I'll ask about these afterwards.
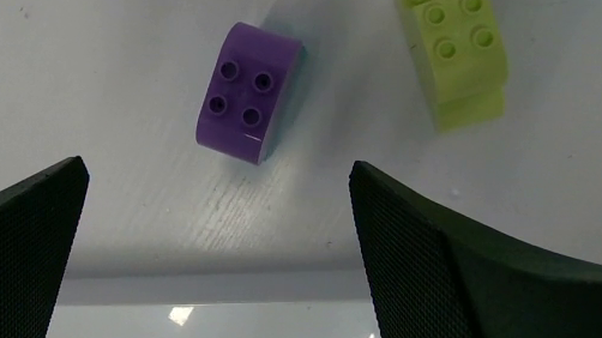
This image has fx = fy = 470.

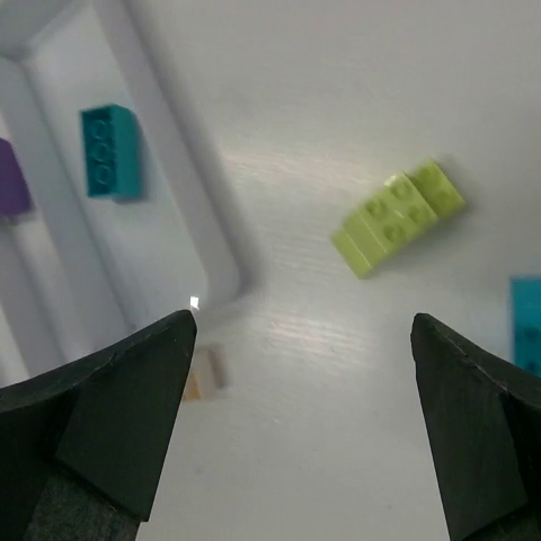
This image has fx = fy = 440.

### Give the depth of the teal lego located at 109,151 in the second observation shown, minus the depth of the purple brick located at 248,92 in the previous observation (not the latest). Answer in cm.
10.8 cm

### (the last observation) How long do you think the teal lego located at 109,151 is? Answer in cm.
6.8 cm

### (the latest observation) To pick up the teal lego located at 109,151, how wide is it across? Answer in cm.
4.0 cm

